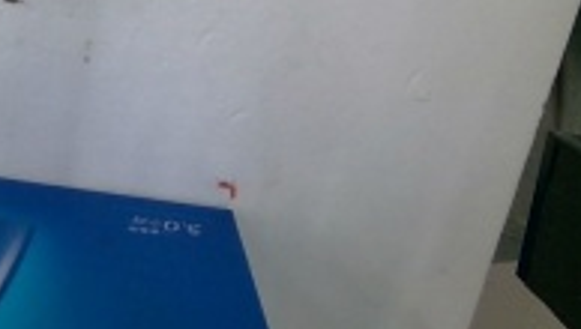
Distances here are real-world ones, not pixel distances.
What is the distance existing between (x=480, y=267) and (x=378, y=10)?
15.1 centimetres

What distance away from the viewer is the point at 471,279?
371 millimetres

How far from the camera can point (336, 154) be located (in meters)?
0.33

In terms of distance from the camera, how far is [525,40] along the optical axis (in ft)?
1.07

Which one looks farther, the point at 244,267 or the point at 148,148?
the point at 148,148

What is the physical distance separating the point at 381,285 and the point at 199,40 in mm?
163

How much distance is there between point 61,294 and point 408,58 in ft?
0.63

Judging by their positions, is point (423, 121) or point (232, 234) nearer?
point (232, 234)

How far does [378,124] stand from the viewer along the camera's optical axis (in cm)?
32.5

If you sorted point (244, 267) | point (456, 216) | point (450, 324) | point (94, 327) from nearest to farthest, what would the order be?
point (94, 327), point (244, 267), point (456, 216), point (450, 324)

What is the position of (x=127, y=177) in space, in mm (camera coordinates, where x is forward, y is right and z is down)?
(304, -78, 7)

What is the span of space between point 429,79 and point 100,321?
194 mm

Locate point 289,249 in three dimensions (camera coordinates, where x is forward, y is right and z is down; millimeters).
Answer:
(338, -2, 43)

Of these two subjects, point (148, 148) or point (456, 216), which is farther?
point (456, 216)

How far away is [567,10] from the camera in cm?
32.7

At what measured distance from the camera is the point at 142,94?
0.29m

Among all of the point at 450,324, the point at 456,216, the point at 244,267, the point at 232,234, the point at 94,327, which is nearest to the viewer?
the point at 94,327

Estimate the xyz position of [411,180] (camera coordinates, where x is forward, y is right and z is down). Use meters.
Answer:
(0.340, 0.057, 0.008)

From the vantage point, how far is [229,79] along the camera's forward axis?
0.981 feet

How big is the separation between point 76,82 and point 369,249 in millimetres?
171

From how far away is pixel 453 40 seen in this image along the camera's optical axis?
31.9 centimetres

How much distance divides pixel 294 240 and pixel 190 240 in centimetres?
7.4

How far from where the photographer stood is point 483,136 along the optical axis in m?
0.34
